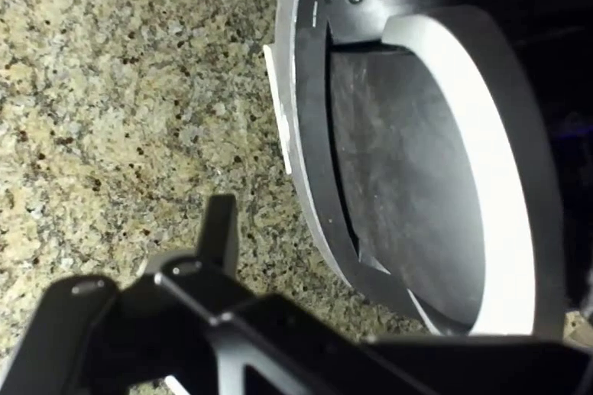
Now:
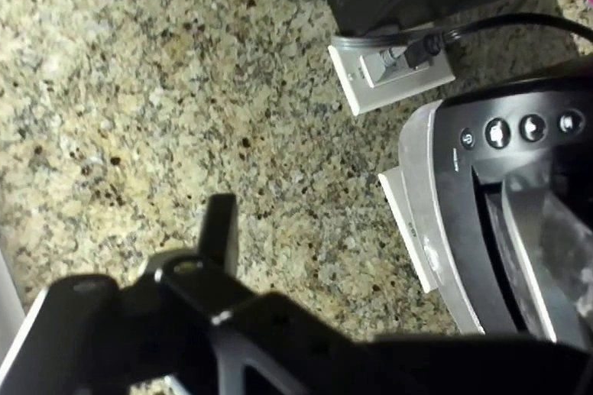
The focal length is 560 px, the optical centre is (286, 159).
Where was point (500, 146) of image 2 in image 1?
[356, 0]
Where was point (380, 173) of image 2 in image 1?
[266, 45]
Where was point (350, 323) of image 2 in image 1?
[205, 187]
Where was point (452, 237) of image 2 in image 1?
[300, 100]
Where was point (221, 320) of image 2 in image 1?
on the gripper
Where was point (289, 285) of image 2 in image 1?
[145, 138]
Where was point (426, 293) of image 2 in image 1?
[288, 174]
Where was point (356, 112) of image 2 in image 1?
out of view
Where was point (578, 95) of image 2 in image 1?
out of view
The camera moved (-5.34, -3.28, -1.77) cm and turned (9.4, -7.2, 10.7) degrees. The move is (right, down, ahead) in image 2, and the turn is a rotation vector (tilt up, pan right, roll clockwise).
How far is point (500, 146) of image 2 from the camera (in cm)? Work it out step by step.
Match in image 1: (356, 0)
Lens distortion: small
Corrected for the turn = (356, 0) rotated by (-9.4, 7.2, -10.7) degrees = (403, 77)
Disparity in x = 403 - 500 = -97 px
Pixels from centre = 403 - 286 = 117 px
Depth = (focal length * move right - pixels from centre * move ahead) / disparity = (560 * (-5.34) - 117 * (-1.77)) / (-97) = (-2990.4 - (-207.09)) / (-97) = -2783.31 / (-97) = 28.7 cm
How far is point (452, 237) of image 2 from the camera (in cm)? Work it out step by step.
Match in image 1: (300, 100)
Lens distortion: small
Corrected for the turn = (300, 100) rotated by (-9.4, 7.2, -10.7) degrees = (368, 183)
Disparity in x = 368 - 452 = -84 px
Pixels from centre = 368 - 286 = 82 px
Depth = (focal length * move right - pixels from centre * move ahead) / disparity = (560 * (-5.34) - 82 * (-1.77)) / (-84) = (-2990.4 - (-145.14)) / (-84) = -2845.26 / (-84) = 33.9 cm
